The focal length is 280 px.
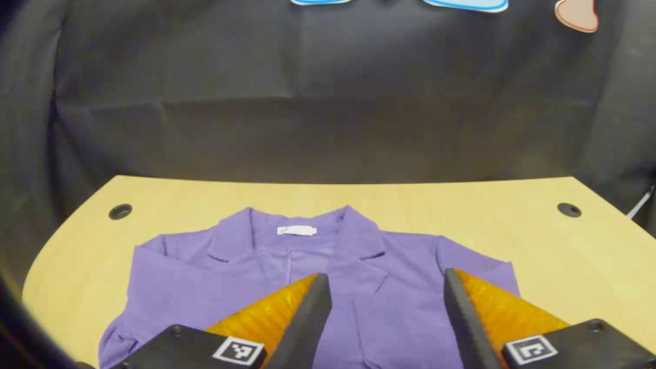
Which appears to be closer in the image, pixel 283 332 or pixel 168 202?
pixel 283 332

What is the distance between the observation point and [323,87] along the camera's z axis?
0.446 meters

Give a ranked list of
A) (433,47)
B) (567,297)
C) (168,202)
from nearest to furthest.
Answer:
1. (567,297)
2. (433,47)
3. (168,202)

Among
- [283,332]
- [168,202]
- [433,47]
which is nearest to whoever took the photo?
[283,332]

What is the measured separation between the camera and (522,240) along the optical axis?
31.8 centimetres

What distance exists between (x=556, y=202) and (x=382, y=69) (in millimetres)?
414

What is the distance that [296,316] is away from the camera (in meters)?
0.110

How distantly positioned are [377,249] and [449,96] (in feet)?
0.986

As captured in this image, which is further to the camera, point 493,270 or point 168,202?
point 168,202

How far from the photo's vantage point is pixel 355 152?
0.507 meters

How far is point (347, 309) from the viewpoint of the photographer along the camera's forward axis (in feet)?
0.889

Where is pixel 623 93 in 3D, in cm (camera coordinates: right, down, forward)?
(60.8, -20.5, 30.2)

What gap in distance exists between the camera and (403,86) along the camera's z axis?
40.9cm

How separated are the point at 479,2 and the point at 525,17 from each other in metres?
0.091

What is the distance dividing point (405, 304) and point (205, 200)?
396 mm

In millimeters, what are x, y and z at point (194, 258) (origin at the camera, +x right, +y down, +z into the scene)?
(-182, 113, 331)

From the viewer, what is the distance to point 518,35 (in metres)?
0.315

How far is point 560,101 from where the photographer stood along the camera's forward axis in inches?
14.49

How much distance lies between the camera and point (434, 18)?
1.082ft

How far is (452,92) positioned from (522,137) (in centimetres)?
18.6

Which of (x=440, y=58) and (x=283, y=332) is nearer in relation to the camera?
(x=283, y=332)

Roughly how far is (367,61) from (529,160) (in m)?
0.397

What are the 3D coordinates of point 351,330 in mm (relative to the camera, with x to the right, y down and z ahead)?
(15, 167, 247)
